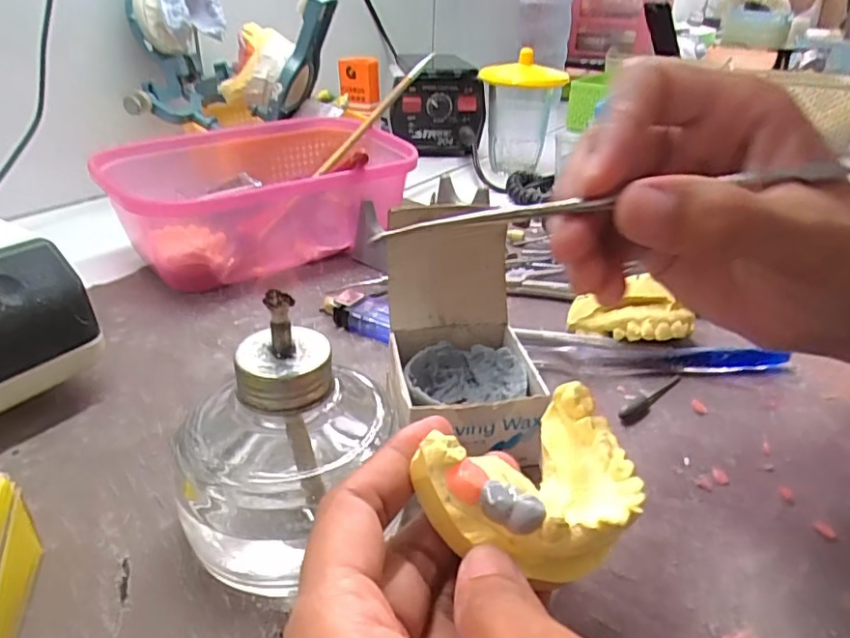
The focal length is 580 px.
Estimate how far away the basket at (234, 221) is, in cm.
39.7
